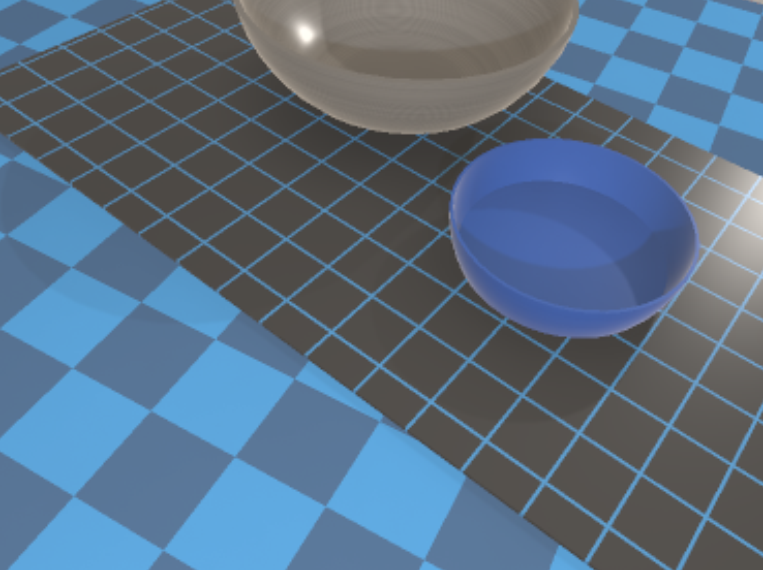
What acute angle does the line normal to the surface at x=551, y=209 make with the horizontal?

90 deg

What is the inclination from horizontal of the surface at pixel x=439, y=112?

64 deg

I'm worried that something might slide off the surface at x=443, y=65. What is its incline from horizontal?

3 deg

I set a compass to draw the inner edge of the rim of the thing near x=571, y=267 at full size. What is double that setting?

100 millimetres

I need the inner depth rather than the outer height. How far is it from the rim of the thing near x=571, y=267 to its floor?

20 millimetres

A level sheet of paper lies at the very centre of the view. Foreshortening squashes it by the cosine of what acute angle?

41 deg

